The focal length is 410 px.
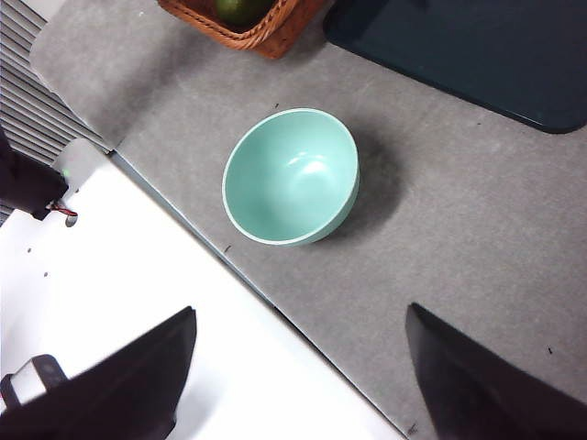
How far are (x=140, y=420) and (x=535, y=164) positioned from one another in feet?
1.06

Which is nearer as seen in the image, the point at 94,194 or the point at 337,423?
the point at 337,423

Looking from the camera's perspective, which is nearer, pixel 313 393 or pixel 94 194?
pixel 313 393

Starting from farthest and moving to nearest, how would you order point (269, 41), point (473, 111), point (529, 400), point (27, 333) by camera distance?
point (27, 333) → point (269, 41) → point (473, 111) → point (529, 400)

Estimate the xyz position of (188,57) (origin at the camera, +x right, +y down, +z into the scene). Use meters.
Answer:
(-0.139, -0.200, 0.513)

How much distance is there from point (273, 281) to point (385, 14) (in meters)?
0.28

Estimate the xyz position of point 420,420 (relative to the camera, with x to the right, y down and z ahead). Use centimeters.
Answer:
(8.4, 14.2, 29.3)

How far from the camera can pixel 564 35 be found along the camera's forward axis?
334mm

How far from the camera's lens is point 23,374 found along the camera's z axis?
0.951ft

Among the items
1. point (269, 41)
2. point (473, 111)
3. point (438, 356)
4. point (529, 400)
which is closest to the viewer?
point (529, 400)

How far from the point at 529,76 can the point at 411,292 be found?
0.653ft

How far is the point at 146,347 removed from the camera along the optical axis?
0.10 m

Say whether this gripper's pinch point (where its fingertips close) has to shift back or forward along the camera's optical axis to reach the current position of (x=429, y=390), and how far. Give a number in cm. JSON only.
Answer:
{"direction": "back", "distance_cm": 1.8}

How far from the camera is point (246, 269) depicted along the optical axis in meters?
0.39

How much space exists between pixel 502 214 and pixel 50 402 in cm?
31.3

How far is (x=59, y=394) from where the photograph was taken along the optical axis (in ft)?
0.25

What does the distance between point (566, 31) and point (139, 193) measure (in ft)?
1.43

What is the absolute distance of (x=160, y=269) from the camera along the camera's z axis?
1.392ft

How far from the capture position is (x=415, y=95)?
1.228ft

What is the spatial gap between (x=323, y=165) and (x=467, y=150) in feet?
0.40

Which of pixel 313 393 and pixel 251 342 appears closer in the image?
pixel 313 393

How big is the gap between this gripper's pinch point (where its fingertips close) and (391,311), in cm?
21.7

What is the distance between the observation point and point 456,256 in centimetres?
31.8

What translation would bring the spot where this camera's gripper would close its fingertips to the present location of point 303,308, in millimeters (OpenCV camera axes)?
(1, 47, 230)

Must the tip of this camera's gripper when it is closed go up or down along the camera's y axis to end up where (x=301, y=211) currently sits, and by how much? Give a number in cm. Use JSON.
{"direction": "up", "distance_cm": 3.6}

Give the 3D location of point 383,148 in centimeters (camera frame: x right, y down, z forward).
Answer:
(7.5, -6.3, 37.1)

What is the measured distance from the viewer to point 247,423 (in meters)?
0.34
